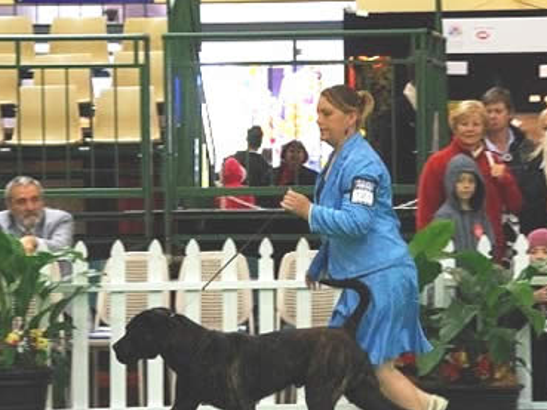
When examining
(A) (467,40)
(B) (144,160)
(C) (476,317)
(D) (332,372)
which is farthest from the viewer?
(A) (467,40)

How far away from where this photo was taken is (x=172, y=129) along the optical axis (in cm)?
1814

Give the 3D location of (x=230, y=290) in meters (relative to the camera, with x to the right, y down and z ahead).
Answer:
(-0.20, 0.41, 15.60)

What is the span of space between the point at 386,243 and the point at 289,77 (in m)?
8.59

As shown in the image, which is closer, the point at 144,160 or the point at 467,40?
the point at 144,160

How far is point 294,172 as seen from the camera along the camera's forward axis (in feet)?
61.7

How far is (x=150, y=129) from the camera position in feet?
60.3

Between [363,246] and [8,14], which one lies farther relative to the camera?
[8,14]

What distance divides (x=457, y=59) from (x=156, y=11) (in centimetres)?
246

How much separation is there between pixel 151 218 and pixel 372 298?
5.51 m

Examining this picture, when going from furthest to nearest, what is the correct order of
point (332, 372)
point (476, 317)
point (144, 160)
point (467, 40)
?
1. point (467, 40)
2. point (144, 160)
3. point (476, 317)
4. point (332, 372)

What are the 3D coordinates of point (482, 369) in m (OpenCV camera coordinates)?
(0.94, 0.74, 14.83)

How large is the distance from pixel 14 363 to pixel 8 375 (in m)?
0.19

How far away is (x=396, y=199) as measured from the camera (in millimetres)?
19104

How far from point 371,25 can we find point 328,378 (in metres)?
14.9

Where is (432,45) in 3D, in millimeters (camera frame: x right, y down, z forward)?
(904, -912, 18791)

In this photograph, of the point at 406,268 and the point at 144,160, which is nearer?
the point at 406,268

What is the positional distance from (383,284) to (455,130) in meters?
2.99

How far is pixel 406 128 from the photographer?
19324 millimetres

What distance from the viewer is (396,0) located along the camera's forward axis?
2845 cm

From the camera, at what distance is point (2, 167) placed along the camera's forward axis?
750 inches

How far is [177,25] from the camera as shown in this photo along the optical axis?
66.8 ft

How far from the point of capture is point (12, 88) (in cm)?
2055
